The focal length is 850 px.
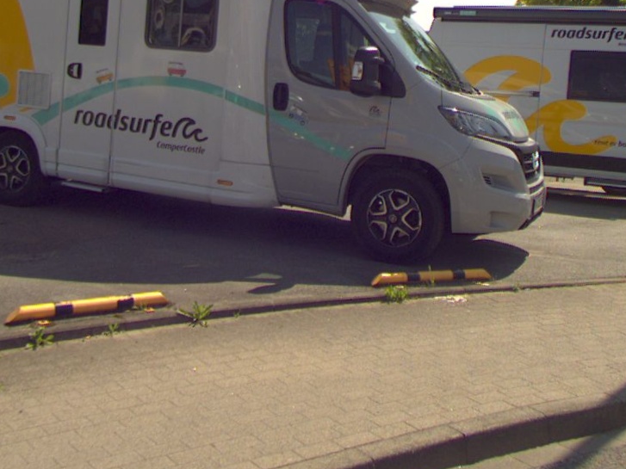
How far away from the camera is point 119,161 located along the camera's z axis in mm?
7548

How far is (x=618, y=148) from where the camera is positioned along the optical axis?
38.1 feet

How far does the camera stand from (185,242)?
700cm

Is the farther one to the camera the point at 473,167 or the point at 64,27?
the point at 64,27

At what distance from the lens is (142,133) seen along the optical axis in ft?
24.4

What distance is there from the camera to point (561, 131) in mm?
11893

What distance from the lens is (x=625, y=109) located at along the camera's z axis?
11536mm

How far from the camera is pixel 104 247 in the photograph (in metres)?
6.60

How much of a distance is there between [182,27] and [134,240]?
5.88 feet

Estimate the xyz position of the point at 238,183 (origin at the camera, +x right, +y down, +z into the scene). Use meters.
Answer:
(-0.62, -0.41, 7.10)

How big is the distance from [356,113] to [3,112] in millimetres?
3550

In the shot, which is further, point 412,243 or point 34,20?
point 34,20

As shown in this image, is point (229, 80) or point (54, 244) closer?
point (54, 244)

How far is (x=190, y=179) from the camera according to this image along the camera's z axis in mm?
7278

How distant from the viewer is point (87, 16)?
8813mm

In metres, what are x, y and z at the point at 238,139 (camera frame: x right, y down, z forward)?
(-0.62, -0.75, 7.06)

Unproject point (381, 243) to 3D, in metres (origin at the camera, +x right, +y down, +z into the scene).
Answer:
(0.53, 0.07, 6.80)

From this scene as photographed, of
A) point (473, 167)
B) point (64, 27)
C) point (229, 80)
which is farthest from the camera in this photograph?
point (64, 27)

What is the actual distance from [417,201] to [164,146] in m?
2.25

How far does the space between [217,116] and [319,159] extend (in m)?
0.96

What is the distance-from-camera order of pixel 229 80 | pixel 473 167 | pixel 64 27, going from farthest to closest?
pixel 64 27
pixel 229 80
pixel 473 167

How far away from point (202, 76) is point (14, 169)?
2267 mm

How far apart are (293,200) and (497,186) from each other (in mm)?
1653
